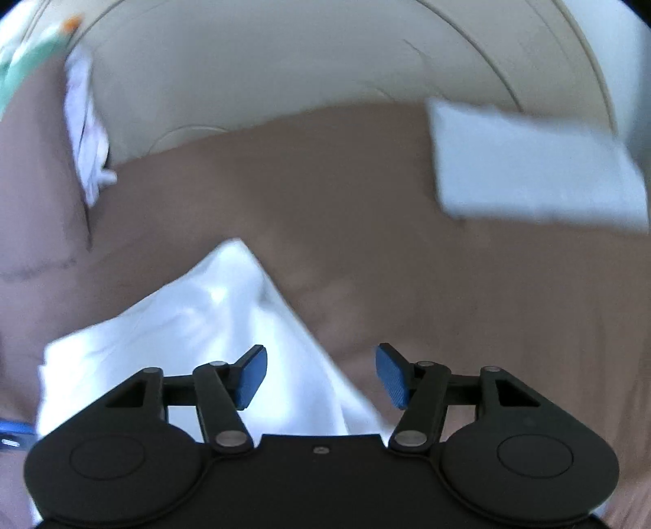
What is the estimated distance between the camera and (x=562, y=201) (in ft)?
0.625

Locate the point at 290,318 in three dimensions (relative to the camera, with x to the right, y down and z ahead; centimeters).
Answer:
(-1.8, 3.0, 22.8)

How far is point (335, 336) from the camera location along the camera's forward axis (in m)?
0.216

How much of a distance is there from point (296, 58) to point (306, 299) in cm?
40.6

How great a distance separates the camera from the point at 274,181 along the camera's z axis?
13.75 inches

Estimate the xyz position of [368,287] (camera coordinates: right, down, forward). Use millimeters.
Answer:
(43, 6, 234)

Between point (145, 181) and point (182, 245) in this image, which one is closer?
point (182, 245)

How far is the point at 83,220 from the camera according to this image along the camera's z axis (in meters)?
0.418

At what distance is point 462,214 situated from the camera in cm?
23.8

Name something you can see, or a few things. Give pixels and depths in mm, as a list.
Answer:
- cream headboard [285, 61]: 397 mm

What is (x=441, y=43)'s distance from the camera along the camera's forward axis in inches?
12.84

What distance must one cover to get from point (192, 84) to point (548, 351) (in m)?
0.633

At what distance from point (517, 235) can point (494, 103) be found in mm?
338

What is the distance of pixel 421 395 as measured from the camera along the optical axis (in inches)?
2.82

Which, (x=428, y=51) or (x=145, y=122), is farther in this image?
(x=145, y=122)

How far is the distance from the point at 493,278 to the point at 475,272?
0.055 ft

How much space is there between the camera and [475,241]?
0.227 m

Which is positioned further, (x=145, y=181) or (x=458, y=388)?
(x=145, y=181)
